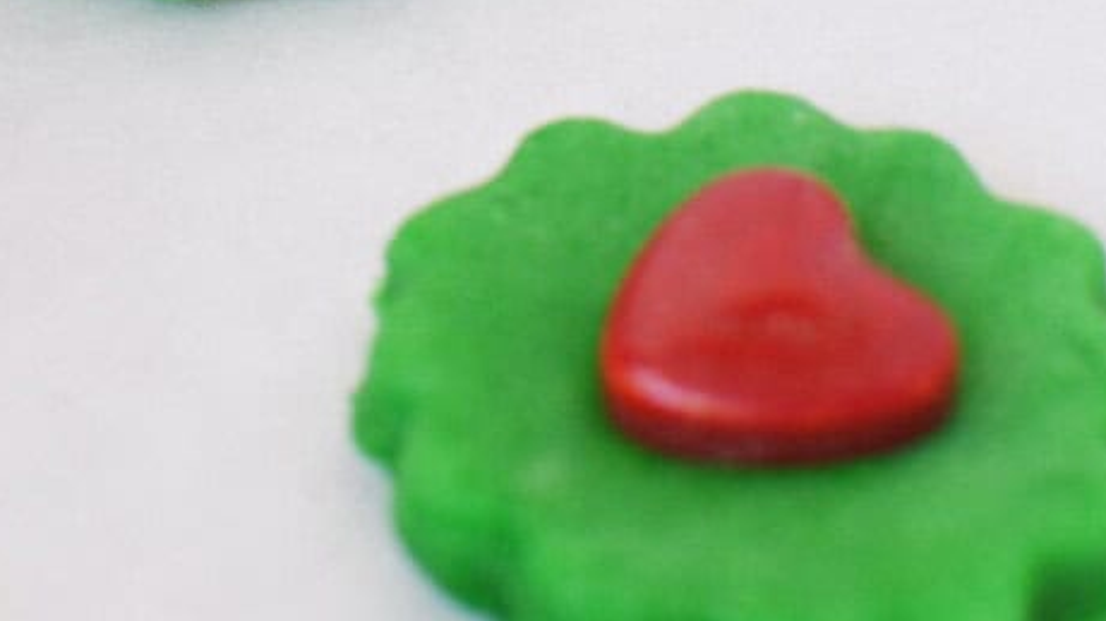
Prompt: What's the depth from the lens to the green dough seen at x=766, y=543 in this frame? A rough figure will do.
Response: About 26 centimetres

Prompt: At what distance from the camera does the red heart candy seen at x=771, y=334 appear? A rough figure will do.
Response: About 27 centimetres

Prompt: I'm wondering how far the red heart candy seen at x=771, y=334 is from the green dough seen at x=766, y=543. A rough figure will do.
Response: About 1 centimetre

